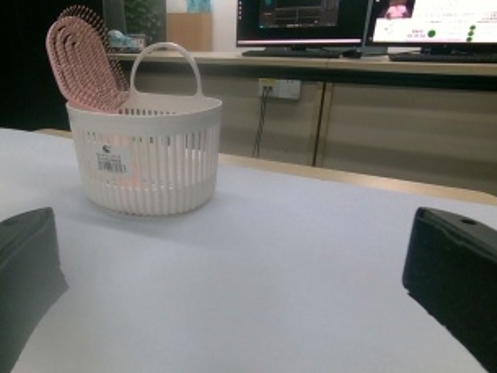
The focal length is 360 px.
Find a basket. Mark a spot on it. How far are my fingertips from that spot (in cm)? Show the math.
Where the fingertips would meet: pixel (226, 215), depth ≈ 11.2 cm
Basket: pixel (147, 147), depth ≈ 31.0 cm
Forward = object depth − fingertip depth = 31.0 − 11.2 = 19.8 cm
Right of the fingertips ≈ -5.3 cm
Down from the fingertips ≈ -4.8 cm
Distance = √(forward² + right² + down²) = √(19.8² + (-5.3)² + (-4.8)²) = 21.1 cm
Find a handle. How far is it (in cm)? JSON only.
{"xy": [168, 44], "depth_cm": 37.7}
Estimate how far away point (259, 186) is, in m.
0.414
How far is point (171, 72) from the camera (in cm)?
160.5
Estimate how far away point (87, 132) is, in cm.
32.6
